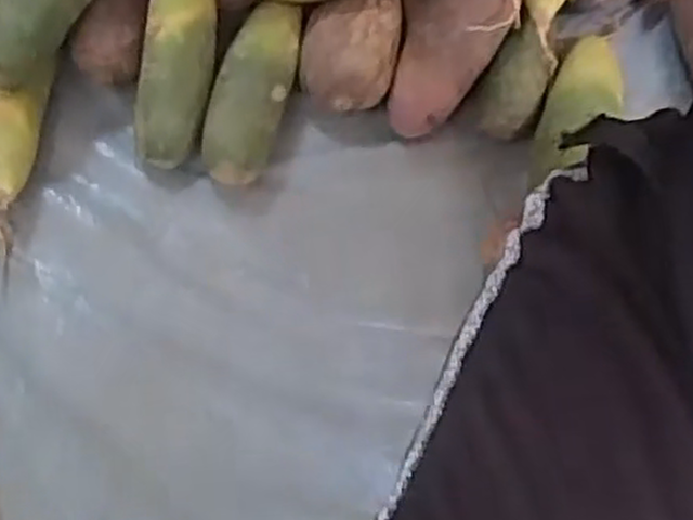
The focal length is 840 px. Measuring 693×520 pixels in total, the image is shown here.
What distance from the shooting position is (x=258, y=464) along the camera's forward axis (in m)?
0.629

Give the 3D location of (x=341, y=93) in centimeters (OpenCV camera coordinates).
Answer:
(-0.5, -13.6, 70.4)

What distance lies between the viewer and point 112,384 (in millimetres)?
634

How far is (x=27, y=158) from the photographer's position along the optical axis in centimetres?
65.9

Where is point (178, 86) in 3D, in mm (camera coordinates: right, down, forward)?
(-134, -139, 666)

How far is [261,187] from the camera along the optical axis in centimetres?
70.7

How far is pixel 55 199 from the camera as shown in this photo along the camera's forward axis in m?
0.680

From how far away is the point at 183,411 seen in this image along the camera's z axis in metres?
0.636

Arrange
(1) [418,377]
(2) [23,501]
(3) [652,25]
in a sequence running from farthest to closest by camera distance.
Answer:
1. (3) [652,25]
2. (1) [418,377]
3. (2) [23,501]

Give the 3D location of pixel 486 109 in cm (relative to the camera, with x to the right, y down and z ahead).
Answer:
(11.4, -12.4, 72.7)

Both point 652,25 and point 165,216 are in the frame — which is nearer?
point 165,216

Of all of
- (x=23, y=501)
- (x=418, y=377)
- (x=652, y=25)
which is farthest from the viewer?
(x=652, y=25)

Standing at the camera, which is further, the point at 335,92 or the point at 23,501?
the point at 335,92

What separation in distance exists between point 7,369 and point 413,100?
0.395 m

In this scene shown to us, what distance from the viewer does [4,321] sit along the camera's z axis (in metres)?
0.633

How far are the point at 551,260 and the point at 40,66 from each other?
459 mm

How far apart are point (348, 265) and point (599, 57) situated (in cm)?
27.1

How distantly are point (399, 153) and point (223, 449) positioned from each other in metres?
0.288

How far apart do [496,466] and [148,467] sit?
1.189ft

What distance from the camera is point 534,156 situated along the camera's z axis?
0.721 metres

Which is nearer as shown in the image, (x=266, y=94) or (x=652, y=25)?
(x=266, y=94)

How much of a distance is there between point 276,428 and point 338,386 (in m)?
0.059

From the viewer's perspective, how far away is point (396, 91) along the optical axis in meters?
0.720
